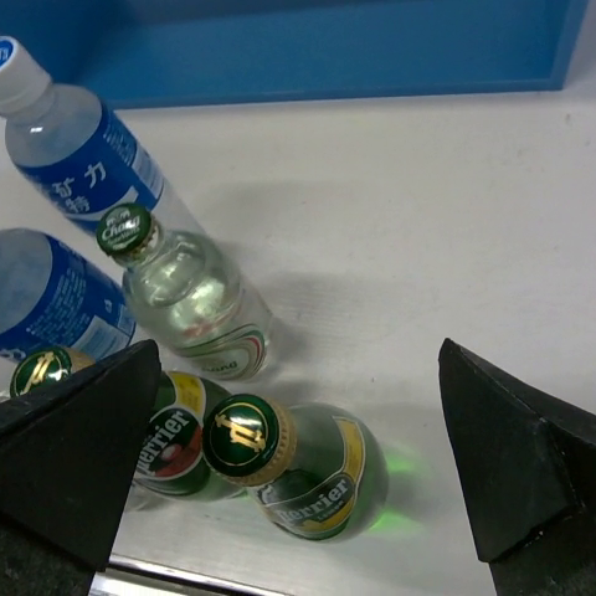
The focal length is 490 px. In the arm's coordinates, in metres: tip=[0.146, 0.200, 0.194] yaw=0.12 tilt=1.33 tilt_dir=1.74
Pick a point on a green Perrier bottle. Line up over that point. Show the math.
Green Perrier bottle: at (173, 468)
Spot straight below the gripper: (344, 411)
Gap right in the picture ≈ -0.083 m
Gap up in the picture ≈ -0.022 m
Picture right, in the arm's axes = (cos(yaw), sin(yaw)) = (cos(0.12), sin(0.12)) = (0.993, 0.120)
Picture up, in the arm's axes = (-sin(yaw), cos(yaw)) = (-0.120, 0.993)
Move = gap right · picture right + gap up · picture up = -0.083 · (0.993, 0.120) + (-0.022) · (-0.120, 0.993) = (-0.080, -0.032) m
Target = tip + move = (0.146, 0.200) + (-0.080, -0.032) = (0.066, 0.168) m
Distance to move = √((-0.080)² + (-0.032)²) = 0.086 m
Lined up before the move (within 0.02 m)? 0.086 ≥ 0.02, so no
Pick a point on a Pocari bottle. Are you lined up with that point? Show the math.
Pocari bottle: at (21, 294)
Spot straight below the gripper: (344, 411)
Gap right in the picture ≈ -0.135 m
Gap up in the picture ≈ 0.045 m
Picture right, in the arm's axes = (cos(yaw), sin(yaw)) = (cos(0.12), sin(0.12)) = (0.993, 0.120)
Picture up, in the arm's axes = (-sin(yaw), cos(yaw)) = (-0.120, 0.993)
Move = gap right · picture right + gap up · picture up = -0.135 · (0.993, 0.120) + 0.045 · (-0.120, 0.993) = (-0.139, 0.028) m
Target = tip + move = (0.146, 0.200) + (-0.139, 0.028) = (0.007, 0.228) m
Distance to move = √((-0.139)² + 0.028²) = 0.142 m
Lined up (within 0.02 m)? 0.142 ≥ 0.02, so no
